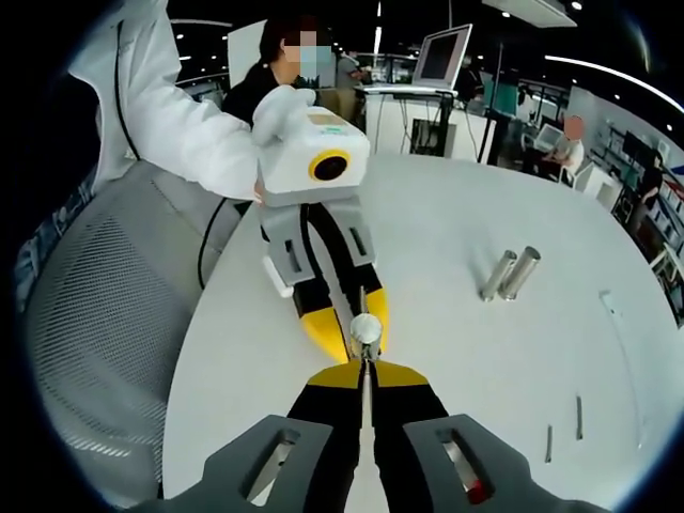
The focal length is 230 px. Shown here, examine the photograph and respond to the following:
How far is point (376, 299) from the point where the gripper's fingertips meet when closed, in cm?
5.1

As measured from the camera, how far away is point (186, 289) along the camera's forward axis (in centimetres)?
22.4

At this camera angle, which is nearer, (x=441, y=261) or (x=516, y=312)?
(x=516, y=312)

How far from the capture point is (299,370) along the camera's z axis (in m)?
0.163

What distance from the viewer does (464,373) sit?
6.19 inches

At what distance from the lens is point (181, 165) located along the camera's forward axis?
0.580 feet

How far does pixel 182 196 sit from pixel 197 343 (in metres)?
0.193

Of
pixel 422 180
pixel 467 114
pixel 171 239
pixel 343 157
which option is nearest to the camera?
pixel 343 157

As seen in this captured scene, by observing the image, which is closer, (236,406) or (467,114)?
(236,406)

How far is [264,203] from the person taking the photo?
0.153 m

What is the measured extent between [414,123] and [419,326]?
6.552ft

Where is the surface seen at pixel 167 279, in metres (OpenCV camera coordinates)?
(-0.227, 0.022, 0.202)

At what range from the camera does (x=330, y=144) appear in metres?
0.118

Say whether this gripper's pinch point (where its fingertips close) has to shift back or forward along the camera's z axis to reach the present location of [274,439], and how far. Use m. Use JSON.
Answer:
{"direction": "back", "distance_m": 0.078}

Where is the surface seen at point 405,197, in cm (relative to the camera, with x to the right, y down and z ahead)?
(7.9, -10.3, 34.7)

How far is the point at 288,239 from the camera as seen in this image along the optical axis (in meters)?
0.153

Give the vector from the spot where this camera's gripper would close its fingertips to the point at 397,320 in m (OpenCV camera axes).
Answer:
(0.033, -0.009, 0.071)

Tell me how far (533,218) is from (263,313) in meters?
0.464

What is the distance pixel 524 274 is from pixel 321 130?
21.6cm

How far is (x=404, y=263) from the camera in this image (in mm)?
245

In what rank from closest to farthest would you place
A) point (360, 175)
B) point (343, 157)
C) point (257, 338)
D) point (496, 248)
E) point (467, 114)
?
point (343, 157) < point (360, 175) < point (257, 338) < point (496, 248) < point (467, 114)

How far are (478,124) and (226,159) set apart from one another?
6.502 feet

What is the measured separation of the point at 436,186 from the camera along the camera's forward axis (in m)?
0.380

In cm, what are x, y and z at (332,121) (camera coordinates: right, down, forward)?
(-1.5, -8.9, 12.4)

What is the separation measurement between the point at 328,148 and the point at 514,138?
3386 mm

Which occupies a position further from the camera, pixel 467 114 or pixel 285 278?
pixel 467 114

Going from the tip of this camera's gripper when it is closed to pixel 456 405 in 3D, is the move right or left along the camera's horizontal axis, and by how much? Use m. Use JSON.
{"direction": "right", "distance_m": 0.075}
